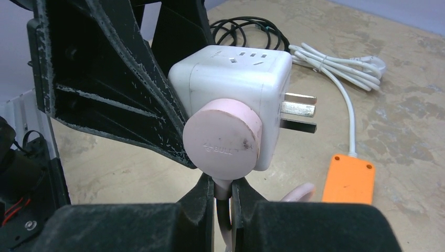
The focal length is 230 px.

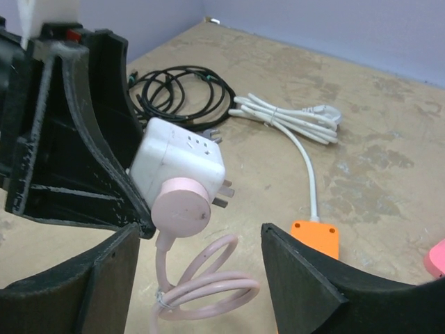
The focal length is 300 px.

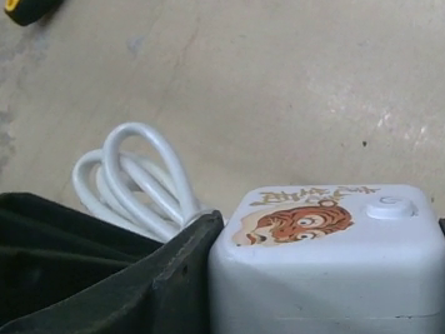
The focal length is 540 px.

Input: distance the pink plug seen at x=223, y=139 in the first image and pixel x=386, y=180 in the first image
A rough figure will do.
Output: 29 centimeters
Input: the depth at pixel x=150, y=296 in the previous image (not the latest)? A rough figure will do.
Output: 33 centimeters
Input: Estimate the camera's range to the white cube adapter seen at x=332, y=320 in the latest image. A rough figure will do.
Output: 11 centimeters
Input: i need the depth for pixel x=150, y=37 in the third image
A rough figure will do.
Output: 42 centimeters
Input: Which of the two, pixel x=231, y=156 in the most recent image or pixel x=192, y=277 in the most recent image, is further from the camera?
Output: Pixel x=231, y=156 in the most recent image
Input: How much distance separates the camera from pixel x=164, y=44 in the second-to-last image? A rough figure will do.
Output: 74 centimeters
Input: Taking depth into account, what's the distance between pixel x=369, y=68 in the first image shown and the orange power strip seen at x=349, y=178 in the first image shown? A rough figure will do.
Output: 19 centimeters
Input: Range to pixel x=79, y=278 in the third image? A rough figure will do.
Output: 15 centimeters
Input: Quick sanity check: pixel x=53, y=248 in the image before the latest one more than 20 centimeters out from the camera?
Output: Yes
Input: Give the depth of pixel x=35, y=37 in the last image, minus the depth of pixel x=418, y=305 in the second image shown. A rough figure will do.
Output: 45 centimeters
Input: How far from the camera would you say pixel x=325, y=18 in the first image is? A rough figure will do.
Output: 53 centimeters
